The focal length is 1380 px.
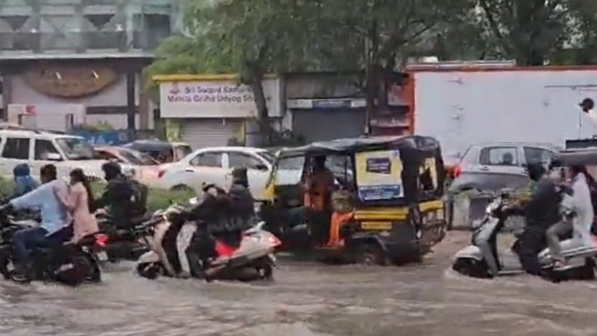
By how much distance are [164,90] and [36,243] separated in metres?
29.2

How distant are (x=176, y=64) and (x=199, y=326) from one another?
38.2 metres

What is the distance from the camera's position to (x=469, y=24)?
1447 inches

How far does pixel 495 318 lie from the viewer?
12.6m

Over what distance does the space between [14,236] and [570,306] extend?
6138 millimetres

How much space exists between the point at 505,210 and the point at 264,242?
2.73 metres

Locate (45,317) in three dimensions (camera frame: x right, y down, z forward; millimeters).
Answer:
(-2359, 1391, 12842)

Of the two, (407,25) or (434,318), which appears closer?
(434,318)

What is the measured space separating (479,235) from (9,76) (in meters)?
45.0

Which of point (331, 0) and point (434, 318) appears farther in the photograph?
point (331, 0)

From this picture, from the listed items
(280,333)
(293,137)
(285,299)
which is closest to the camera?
(280,333)

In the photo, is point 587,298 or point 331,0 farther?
point 331,0

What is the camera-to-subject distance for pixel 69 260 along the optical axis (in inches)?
604

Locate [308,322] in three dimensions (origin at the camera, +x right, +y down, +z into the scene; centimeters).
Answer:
(9, 137, 1223)

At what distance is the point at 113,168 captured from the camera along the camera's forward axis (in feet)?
58.0

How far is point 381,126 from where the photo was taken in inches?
1495

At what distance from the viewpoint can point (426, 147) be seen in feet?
57.4

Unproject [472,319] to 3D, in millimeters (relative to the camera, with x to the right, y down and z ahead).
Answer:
(1582, 1377, 12539)

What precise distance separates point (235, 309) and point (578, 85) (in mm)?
14810

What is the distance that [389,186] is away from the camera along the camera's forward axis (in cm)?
1695

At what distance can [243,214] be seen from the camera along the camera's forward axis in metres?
15.5

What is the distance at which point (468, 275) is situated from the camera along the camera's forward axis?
51.6 ft

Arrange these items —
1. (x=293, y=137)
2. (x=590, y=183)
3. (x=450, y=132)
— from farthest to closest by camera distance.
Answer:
(x=293, y=137) > (x=450, y=132) > (x=590, y=183)
